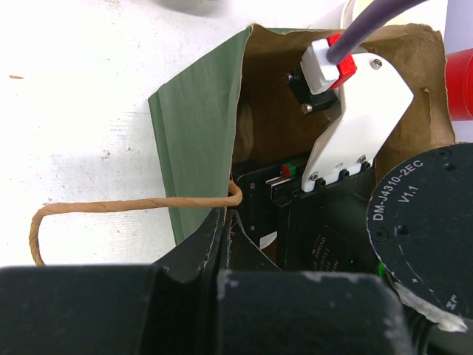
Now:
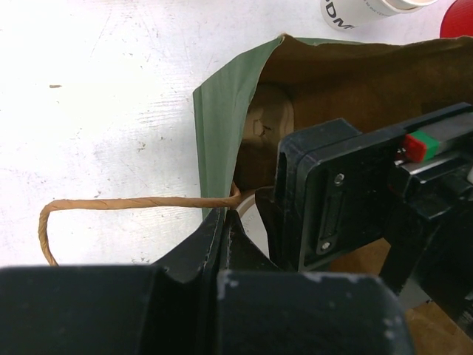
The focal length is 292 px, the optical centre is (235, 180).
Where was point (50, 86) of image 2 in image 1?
[10, 76]
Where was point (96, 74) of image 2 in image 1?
[67, 73]
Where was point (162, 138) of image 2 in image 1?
[130, 149]
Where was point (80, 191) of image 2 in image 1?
[26, 197]
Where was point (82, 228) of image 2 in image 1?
[21, 239]
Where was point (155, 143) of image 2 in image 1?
[121, 153]
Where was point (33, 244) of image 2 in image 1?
out of view
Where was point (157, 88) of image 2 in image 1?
[130, 98]
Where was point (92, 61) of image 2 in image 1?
[65, 59]
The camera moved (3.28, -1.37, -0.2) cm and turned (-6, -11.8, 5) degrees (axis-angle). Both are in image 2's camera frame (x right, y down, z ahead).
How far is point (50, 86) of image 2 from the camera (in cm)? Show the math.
In image 1: (10, 76)
Lens distortion: small
With the camera's turn undone = (10, 76) rotated by (6, 11.8, -5) degrees = (79, 72)
Shift in x = 79 - 50 = 29 px
Pixels from centre = 79 - 235 = -156 px
Depth = (focal length * move right - pixels from centre * move ahead) / shift = (292 * 3.28 - (-156) * (-0.2)) / 29 = (957.76 - 31.2) / 29 = 926.56 / 29 = 32.0 cm
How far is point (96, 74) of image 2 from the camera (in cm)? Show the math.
In image 1: (67, 73)
Lens distortion: small
With the camera's turn undone = (67, 73) rotated by (6, 11.8, -5) degrees = (125, 61)
Shift in x = 125 - 96 = 29 px
Pixels from centre = 125 - 235 = -110 px
Depth = (focal length * move right - pixels from centre * move ahead) / shift = (292 * 3.28 - (-110) * (-0.2)) / 29 = (957.76 - 22) / 29 = 935.76 / 29 = 32.3 cm
